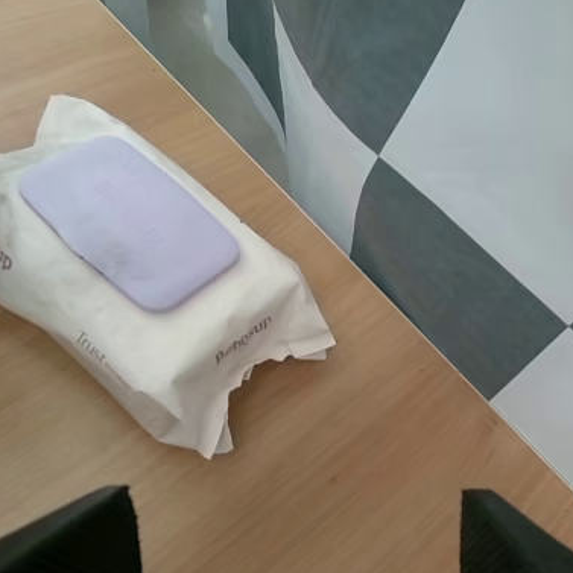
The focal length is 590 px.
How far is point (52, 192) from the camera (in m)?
0.305
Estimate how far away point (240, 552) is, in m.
0.321
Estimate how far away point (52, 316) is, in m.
0.297
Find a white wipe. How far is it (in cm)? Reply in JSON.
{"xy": [174, 365], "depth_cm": 29.0}
